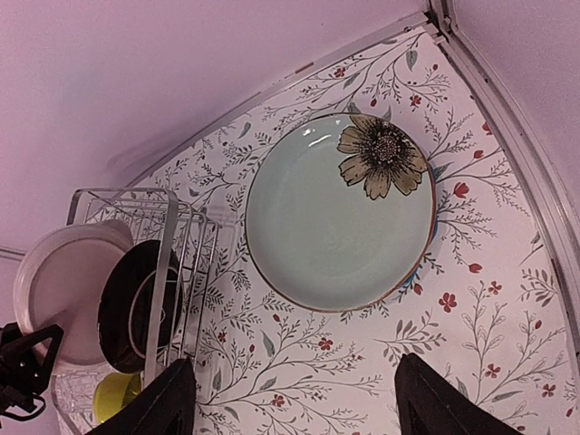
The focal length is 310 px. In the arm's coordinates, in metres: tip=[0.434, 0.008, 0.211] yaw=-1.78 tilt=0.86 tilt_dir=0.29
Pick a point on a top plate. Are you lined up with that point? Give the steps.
Top plate: pixel (341, 210)
Spot straight below the gripper: (401, 325)
Gap right in the image ≈ -0.048 m
Gap up in the image ≈ 0.114 m
Image right, in the arm's axes = (cos(yaw), sin(yaw)) = (cos(-1.78), sin(-1.78)) = (-0.208, -0.978)
Image up, in the arm's axes = (-sin(yaw), cos(yaw)) = (0.978, -0.208)
Move = gap right × image right + gap up × image up = -0.048 × (-0.208, -0.978) + 0.114 × (0.978, -0.208) = (0.121, 0.023) m
New position = tip + move = (0.434, 0.008) + (0.121, 0.023) = (0.555, 0.031) m
Length of the move = √(0.121² + 0.023²) = 0.123 m
Lined up (within 0.02 m)? 0.123 ≥ 0.02, so no
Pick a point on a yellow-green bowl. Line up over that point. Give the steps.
Yellow-green bowl: pixel (115, 391)
Spot straight below the gripper: (401, 325)
Gap right in the image ≈ -0.337 m
Gap up in the image ≈ -0.104 m
Image right, in the arm's axes = (cos(yaw), sin(yaw)) = (cos(-1.78), sin(-1.78)) = (-0.208, -0.978)
Image up, in the arm's axes = (-sin(yaw), cos(yaw)) = (0.978, -0.208)
Move = gap right × image right + gap up × image up = -0.337 × (-0.208, -0.978) + (-0.104) × (0.978, -0.208) = (-0.032, 0.351) m
New position = tip + move = (0.434, 0.008) + (-0.032, 0.351) = (0.402, 0.359) m
Length of the move = √((-0.032)² + 0.351²) = 0.352 m
Lined up already (within 0.02 m)? 0.352 ≥ 0.02, so no
